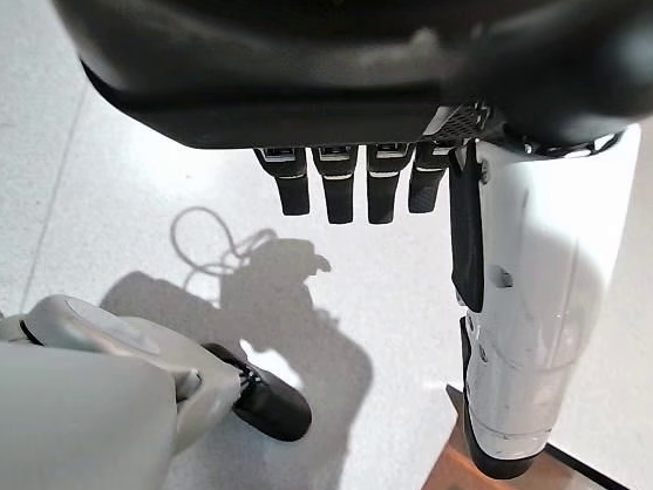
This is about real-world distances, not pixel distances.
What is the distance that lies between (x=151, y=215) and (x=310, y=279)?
228mm

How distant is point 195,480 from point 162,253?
0.911 ft

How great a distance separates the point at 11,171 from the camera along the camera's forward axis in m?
0.512

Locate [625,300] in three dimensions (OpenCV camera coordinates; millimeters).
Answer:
(545, 102, 655)

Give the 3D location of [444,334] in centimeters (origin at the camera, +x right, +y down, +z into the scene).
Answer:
(18.2, 13.8, 57.3)

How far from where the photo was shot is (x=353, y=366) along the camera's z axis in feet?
1.741

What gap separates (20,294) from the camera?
48.0 cm

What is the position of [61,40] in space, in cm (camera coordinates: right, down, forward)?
(-37.2, -28.9, 57.3)

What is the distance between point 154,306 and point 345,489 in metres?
0.337

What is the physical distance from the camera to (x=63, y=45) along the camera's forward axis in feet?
1.879

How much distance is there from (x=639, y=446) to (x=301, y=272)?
0.625 meters

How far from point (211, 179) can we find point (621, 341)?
73.5 centimetres

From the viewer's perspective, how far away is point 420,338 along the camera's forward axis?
56.3 centimetres

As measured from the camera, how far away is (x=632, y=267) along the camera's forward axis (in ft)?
2.223

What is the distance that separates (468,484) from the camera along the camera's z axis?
0.517m

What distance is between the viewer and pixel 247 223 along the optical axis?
0.556m

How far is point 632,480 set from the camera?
22.46 inches

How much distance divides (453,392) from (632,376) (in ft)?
1.142
